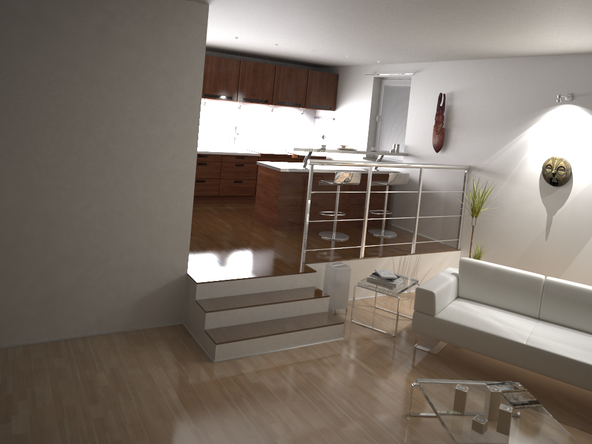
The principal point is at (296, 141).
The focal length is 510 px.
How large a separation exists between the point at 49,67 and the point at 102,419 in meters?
2.43

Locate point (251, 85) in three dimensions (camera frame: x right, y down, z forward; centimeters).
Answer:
(-70, -87, 787)

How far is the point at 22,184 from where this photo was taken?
12.3 ft

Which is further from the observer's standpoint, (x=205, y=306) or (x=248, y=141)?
(x=248, y=141)

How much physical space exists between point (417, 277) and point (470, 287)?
4.41 feet

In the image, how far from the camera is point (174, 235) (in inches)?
173

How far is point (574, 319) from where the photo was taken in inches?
163

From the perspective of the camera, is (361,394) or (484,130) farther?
(484,130)

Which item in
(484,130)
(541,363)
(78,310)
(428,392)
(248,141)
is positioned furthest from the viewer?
(248,141)

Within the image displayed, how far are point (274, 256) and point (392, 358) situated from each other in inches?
61.5

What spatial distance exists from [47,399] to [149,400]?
63cm

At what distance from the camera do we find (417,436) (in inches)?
125

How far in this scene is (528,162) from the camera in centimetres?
554

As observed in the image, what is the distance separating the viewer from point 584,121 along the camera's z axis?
5.04m

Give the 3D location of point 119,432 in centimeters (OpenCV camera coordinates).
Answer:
(-103, 170, 295)

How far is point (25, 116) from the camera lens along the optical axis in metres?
3.72

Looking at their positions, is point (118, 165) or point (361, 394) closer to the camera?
point (361, 394)

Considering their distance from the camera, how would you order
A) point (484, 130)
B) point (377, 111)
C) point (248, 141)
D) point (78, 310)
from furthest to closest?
point (248, 141), point (377, 111), point (484, 130), point (78, 310)

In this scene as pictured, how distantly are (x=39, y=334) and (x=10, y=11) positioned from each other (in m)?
2.44

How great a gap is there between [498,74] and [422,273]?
250 centimetres

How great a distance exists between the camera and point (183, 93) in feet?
14.1

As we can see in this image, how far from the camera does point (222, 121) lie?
8368 millimetres

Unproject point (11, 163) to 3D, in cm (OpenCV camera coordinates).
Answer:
(-208, 17, 370)
